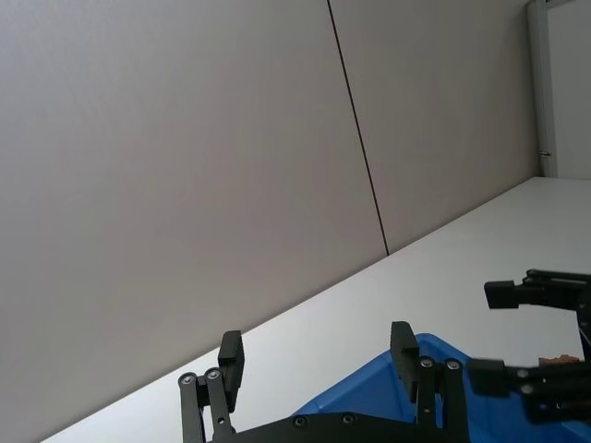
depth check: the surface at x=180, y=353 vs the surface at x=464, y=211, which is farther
The surface at x=464, y=211

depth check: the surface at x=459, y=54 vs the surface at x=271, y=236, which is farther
The surface at x=459, y=54

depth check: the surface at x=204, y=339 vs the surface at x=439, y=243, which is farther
The surface at x=439, y=243

